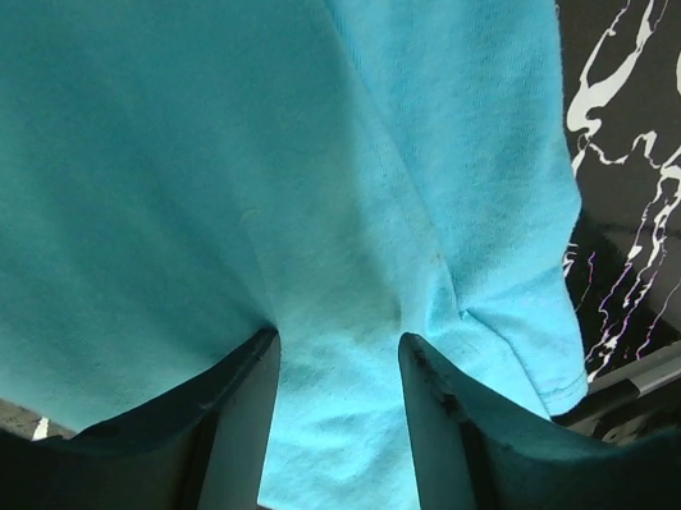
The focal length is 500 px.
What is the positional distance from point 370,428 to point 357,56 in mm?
132

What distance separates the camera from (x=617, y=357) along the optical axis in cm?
27.3

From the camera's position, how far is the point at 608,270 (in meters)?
0.21

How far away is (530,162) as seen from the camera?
140mm

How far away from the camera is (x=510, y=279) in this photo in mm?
164

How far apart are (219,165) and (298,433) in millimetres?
104

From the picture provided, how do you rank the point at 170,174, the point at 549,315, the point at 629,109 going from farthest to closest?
the point at 549,315 → the point at 629,109 → the point at 170,174

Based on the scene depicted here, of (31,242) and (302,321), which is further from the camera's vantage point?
(302,321)

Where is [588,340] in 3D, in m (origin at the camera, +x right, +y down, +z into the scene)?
(0.123, 0.043, 0.245)

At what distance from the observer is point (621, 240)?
20.1cm

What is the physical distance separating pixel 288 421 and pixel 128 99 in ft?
0.37

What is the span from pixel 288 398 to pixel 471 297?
0.07 m

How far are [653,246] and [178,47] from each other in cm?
20.7

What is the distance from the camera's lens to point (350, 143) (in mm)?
121

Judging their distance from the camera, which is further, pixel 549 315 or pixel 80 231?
pixel 549 315

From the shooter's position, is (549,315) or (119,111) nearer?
(119,111)

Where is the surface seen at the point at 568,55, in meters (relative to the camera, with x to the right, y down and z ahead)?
(0.060, -0.053, 0.134)

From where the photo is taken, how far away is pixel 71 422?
13.0 cm

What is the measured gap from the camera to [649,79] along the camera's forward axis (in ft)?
0.50

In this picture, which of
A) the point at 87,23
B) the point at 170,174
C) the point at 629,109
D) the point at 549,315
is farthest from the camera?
the point at 549,315

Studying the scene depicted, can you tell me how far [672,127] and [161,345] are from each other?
178 millimetres

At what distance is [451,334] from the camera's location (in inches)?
6.84

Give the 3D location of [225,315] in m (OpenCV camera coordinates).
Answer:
(-0.031, 0.016, 0.133)
